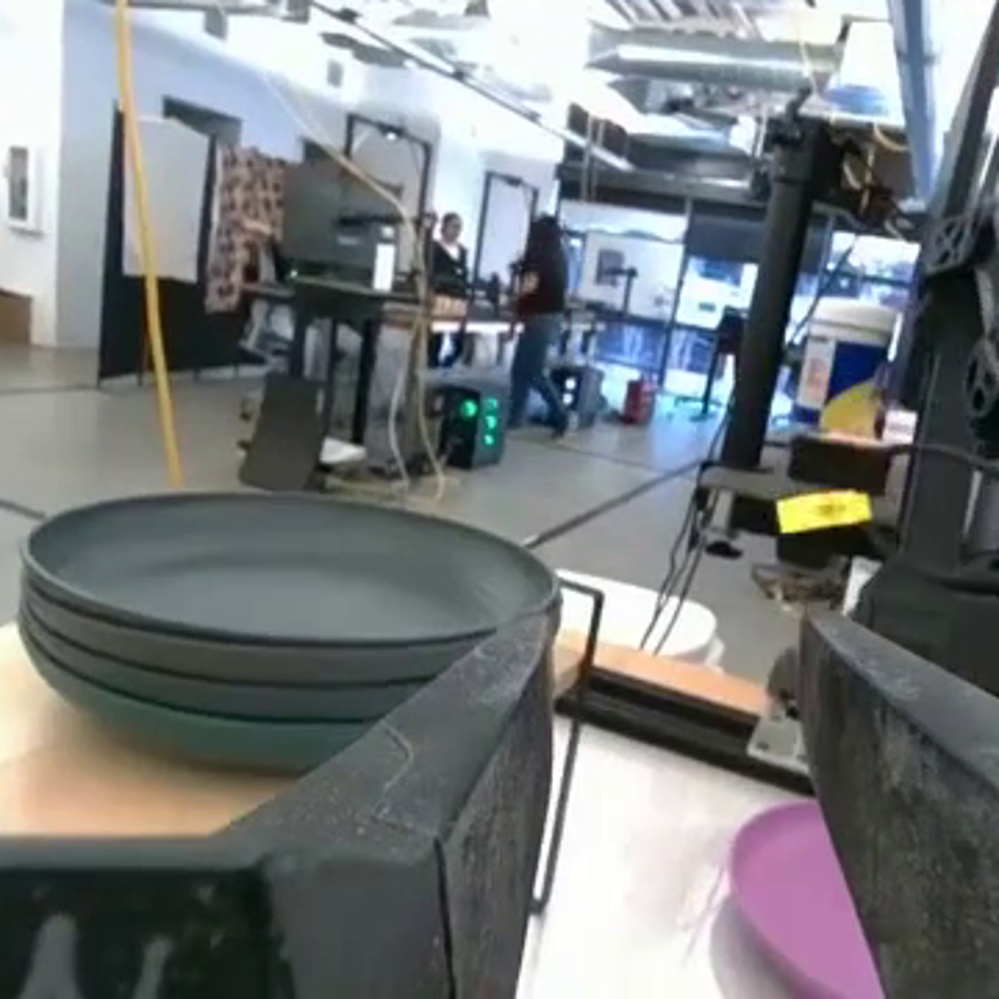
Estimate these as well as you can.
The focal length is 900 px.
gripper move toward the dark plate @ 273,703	Left 109 mm, down 95 mm and forward 142 mm.
